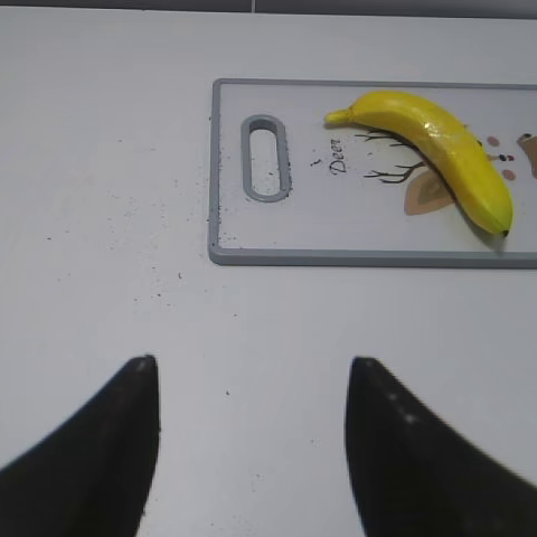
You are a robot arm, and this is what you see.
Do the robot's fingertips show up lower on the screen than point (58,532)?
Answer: No.
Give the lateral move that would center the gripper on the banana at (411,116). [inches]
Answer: 5.5 in to the right, more or less.
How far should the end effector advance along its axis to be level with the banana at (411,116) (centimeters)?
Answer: About 38.4 cm.
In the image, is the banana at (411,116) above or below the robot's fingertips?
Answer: In the image, the banana at (411,116) is above the robot's fingertips.
